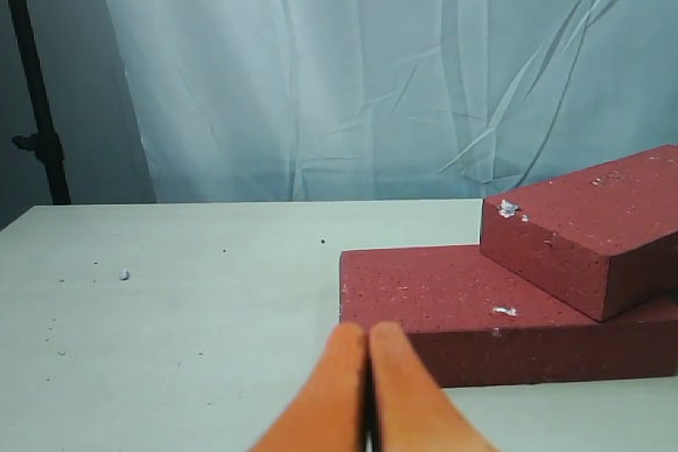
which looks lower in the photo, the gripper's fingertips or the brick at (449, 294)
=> the gripper's fingertips
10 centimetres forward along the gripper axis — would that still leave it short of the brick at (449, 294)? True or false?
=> true
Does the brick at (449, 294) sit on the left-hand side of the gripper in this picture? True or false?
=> false
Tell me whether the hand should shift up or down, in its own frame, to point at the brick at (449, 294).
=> down
